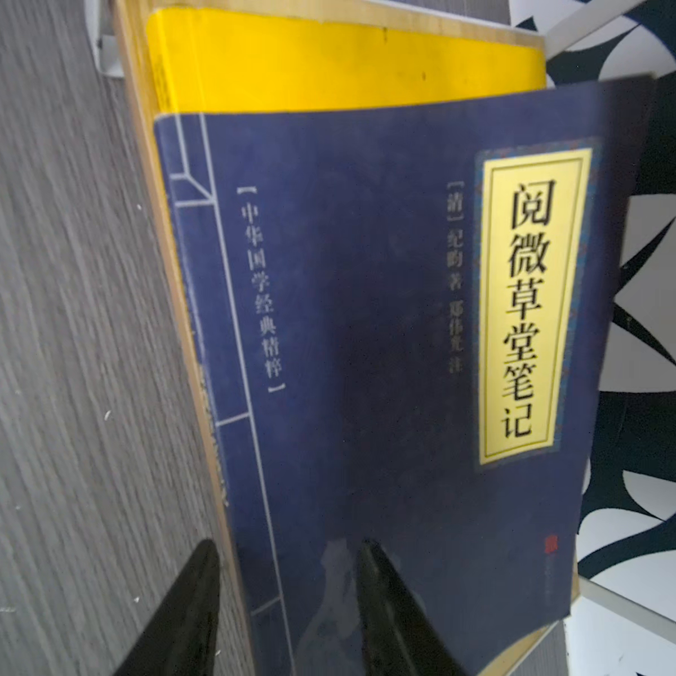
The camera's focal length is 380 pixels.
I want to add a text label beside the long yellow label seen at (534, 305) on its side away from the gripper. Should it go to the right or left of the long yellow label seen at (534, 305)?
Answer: Right
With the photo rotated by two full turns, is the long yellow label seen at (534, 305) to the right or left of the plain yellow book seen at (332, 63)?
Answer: Right
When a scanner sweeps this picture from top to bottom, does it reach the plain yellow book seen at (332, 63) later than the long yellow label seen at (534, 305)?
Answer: No
